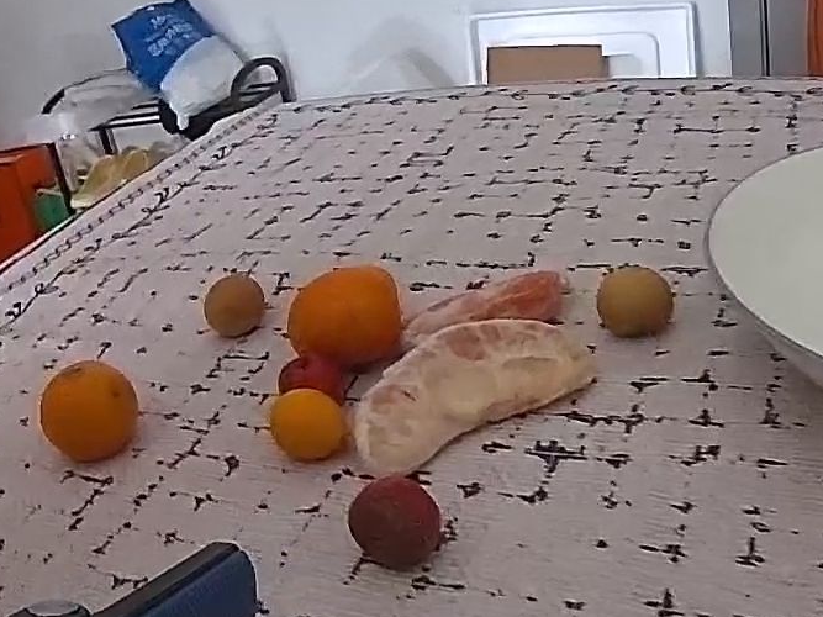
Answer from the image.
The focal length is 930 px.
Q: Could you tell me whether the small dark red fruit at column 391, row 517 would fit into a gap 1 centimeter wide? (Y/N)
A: N
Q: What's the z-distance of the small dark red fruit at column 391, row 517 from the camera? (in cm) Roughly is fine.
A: 24 centimeters
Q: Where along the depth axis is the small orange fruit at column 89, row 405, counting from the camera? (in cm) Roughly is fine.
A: 30 centimeters
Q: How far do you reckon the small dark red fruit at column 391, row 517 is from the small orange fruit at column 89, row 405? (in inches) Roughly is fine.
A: 5 inches
